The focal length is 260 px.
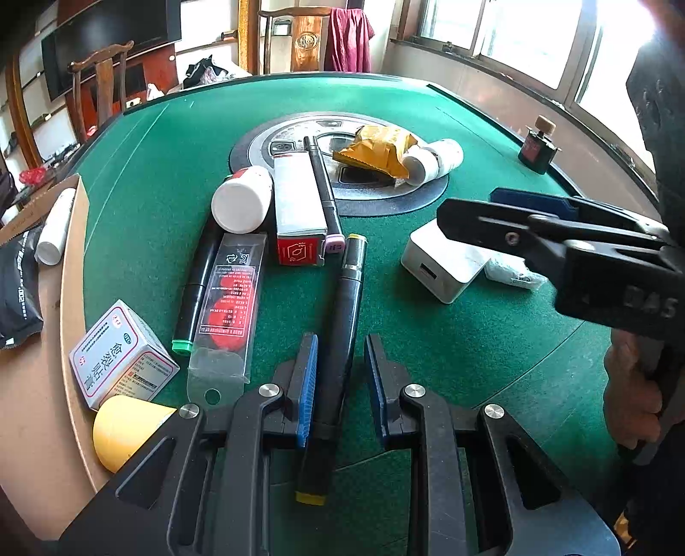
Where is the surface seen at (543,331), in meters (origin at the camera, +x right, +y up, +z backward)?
(0.147, -0.038, -0.146)

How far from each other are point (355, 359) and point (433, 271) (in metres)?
0.066

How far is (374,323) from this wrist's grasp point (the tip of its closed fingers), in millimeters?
24

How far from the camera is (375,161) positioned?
20.8 centimetres

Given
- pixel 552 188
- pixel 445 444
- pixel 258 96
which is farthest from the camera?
pixel 258 96

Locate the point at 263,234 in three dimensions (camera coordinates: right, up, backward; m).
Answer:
(-0.045, 0.026, -0.151)

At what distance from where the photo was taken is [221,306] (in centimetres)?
12.4

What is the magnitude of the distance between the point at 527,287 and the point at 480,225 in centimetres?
10.9

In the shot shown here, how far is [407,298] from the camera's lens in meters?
0.153

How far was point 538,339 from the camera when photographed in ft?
0.466

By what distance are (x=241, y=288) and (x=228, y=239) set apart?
3.6cm

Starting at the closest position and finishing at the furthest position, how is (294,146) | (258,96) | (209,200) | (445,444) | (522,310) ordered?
1. (445,444)
2. (522,310)
3. (209,200)
4. (294,146)
5. (258,96)

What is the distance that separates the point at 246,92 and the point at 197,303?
1.498ft

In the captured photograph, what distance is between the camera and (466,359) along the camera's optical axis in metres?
0.132

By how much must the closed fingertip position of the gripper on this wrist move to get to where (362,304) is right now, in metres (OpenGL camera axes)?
(0.013, 0.020, -0.017)

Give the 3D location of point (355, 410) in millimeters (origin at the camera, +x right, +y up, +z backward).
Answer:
(7, -62, -113)

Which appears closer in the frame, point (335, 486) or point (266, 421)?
point (266, 421)

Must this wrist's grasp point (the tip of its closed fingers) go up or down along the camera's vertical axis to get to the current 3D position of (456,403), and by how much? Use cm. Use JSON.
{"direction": "down", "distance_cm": 3.0}

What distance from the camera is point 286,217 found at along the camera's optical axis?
14.3 centimetres

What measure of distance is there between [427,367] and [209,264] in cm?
13.3

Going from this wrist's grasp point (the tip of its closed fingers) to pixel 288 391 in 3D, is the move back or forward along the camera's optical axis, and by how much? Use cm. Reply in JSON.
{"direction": "back", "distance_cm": 5.1}

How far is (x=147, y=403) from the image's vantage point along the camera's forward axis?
0.077 metres

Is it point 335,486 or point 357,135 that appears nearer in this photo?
point 335,486

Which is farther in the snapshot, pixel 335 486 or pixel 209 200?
pixel 209 200

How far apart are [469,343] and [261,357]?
11.6 cm

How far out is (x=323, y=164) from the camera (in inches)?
8.09

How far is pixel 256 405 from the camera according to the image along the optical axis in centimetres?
7.0
